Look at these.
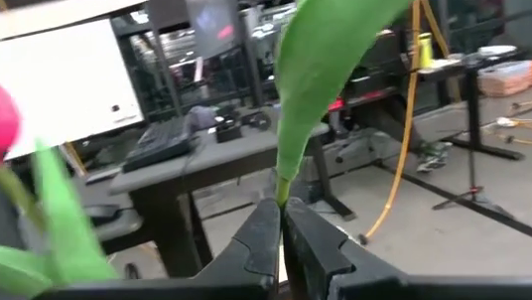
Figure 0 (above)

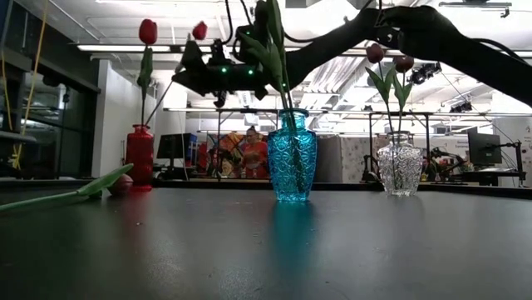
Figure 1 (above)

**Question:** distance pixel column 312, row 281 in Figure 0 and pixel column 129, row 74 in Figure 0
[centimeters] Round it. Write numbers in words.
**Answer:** Two hundred ninety centimetres

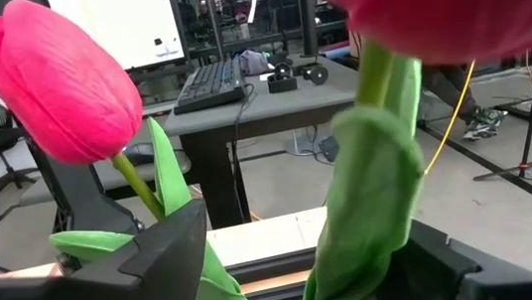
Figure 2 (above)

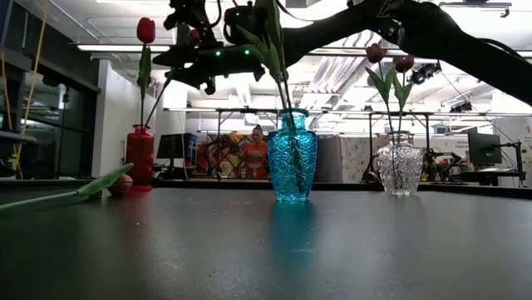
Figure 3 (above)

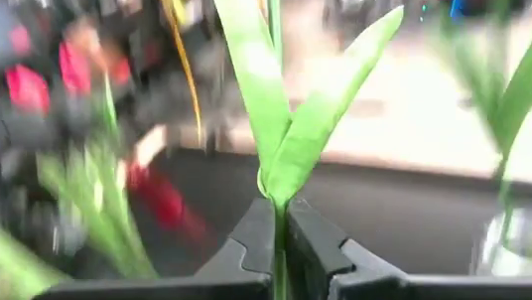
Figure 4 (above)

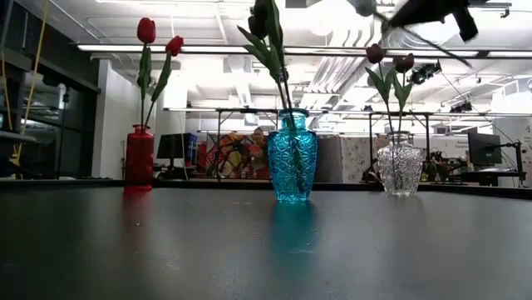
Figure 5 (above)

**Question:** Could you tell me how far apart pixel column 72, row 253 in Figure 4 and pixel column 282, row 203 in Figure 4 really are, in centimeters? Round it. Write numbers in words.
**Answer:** Seventy-two centimetres

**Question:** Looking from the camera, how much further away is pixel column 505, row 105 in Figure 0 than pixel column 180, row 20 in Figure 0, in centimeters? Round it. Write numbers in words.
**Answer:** Forty-nine centimetres

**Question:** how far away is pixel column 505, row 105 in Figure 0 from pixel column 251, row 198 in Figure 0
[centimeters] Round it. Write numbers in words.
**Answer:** Two hundred ninety-nine centimetres

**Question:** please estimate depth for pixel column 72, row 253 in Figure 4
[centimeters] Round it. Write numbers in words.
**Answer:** Sixty-five centimetres

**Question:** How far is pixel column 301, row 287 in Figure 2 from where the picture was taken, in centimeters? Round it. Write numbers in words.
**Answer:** Thirty-nine centimetres

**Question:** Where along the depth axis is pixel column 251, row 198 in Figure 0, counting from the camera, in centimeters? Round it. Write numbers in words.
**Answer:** Two hundred eighty-four centimetres

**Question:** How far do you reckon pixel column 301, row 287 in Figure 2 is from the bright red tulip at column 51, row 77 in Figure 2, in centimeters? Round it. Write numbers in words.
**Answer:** Thirty-seven centimetres

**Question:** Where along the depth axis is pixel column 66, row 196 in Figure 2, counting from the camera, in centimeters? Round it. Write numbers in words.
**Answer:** Thirty-one centimetres

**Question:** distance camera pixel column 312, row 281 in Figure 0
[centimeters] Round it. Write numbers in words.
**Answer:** Seven centimetres

